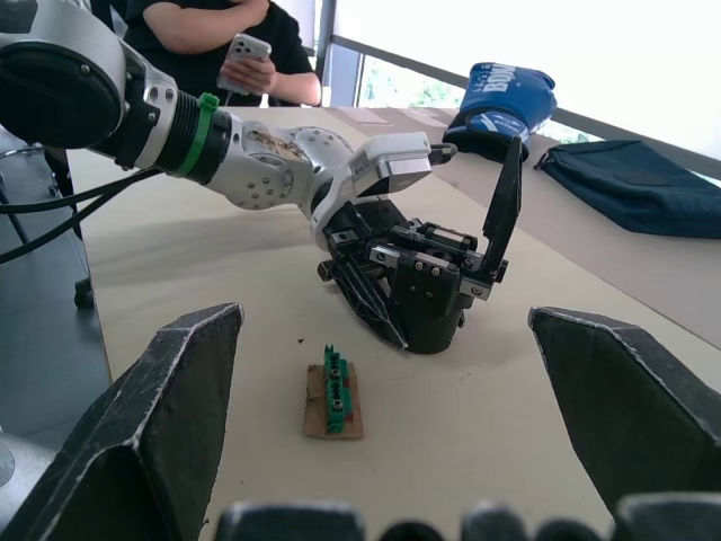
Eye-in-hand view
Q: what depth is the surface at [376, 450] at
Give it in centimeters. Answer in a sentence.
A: Seen from the camera, the surface at [376, 450] lies at a depth of 21.3 cm.
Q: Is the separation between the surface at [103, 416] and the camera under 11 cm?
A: yes
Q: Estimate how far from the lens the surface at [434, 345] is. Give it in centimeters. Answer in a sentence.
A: From the lens, the surface at [434, 345] is about 27.5 cm away.
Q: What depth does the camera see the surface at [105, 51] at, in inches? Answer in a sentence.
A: The surface at [105, 51] lies at roughly 9.2 in from the camera.
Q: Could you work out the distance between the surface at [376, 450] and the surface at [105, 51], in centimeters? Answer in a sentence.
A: The actual distance between the surface at [376, 450] and the surface at [105, 51] is close to 25.1 cm.
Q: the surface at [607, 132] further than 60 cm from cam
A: yes
